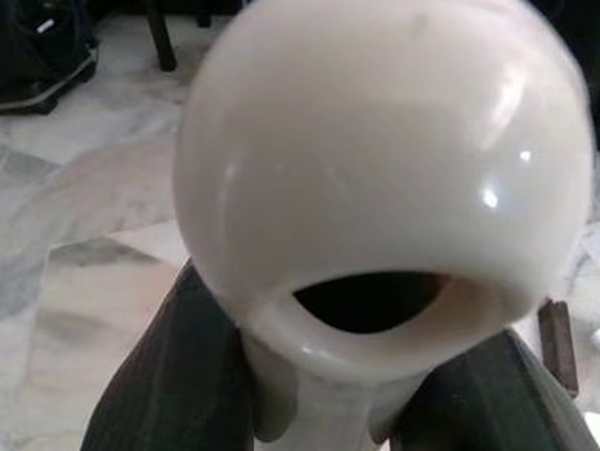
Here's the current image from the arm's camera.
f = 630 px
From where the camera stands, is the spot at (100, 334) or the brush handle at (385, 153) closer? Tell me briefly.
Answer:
The brush handle at (385, 153) is closer to the camera.
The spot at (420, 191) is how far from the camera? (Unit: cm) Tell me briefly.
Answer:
Somewhere near 6.1 cm.
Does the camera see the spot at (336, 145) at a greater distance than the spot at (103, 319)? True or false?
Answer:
false
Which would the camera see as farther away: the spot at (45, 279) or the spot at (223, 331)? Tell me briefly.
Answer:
It would be the spot at (45, 279).
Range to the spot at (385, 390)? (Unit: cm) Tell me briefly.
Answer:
I'd estimate 6.6 cm.
